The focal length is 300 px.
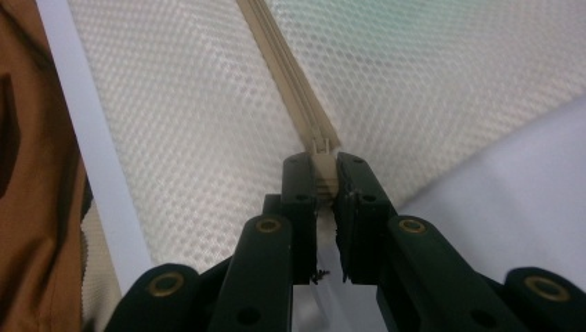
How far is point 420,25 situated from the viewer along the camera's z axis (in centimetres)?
14.5

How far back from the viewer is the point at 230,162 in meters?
0.113

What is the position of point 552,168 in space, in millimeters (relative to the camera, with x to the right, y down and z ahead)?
(114, 1, 131)

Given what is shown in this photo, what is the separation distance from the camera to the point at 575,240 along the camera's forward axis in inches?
5.00

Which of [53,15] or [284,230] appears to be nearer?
[284,230]

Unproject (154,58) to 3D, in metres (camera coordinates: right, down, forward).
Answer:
(-0.063, -0.049, 0.137)

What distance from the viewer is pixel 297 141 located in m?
0.115

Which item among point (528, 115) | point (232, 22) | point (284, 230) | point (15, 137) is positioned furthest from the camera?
point (15, 137)

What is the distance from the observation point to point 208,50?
131mm

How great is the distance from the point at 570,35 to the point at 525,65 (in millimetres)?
29

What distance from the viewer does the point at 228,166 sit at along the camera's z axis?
11.3cm

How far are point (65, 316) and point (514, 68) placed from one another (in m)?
0.277

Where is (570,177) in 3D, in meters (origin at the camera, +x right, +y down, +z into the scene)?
(0.124, 0.005, 0.133)

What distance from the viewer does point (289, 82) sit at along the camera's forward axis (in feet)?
0.401

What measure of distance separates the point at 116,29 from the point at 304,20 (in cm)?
9.6

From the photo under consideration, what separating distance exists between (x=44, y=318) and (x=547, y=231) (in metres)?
0.266

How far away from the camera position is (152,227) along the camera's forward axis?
108 millimetres

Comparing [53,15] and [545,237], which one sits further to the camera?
[53,15]

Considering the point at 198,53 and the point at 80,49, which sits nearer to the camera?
the point at 198,53

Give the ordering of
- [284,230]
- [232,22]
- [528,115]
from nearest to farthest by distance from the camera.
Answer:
[284,230]
[528,115]
[232,22]

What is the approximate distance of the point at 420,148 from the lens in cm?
11.5

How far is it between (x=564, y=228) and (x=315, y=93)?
0.399ft

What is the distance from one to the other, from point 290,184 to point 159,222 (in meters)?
0.056
